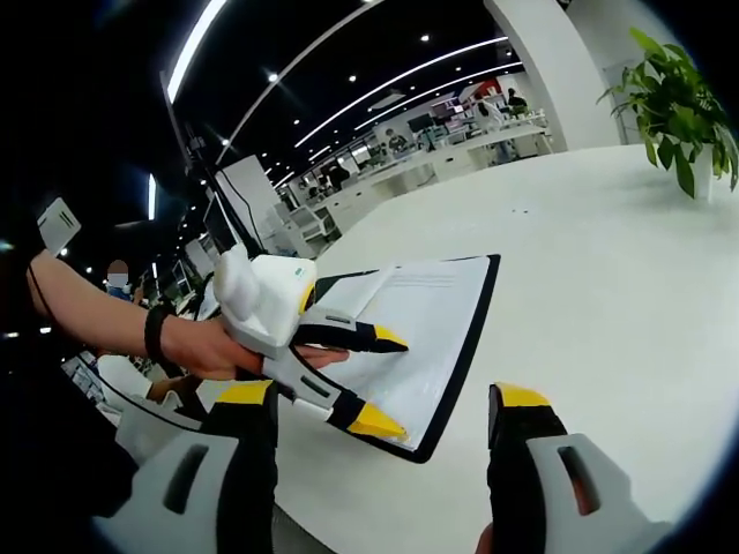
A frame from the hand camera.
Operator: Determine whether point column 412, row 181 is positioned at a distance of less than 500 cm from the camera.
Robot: yes
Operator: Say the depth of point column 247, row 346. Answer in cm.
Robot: 17.0 cm
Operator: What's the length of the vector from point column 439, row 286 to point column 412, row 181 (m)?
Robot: 3.527 m
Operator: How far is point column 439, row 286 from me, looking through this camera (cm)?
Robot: 35.9 cm
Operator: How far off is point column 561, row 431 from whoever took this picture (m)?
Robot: 0.074 m
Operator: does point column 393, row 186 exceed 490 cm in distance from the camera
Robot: no
